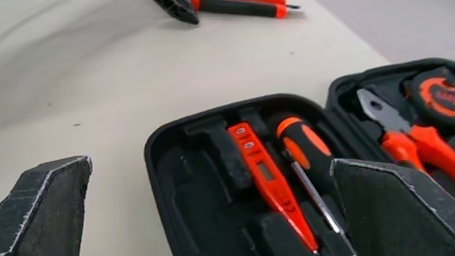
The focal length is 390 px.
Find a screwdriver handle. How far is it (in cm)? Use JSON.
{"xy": [306, 147], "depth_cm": 27.2}
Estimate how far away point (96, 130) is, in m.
0.320
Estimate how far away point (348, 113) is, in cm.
28.9
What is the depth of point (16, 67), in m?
0.373
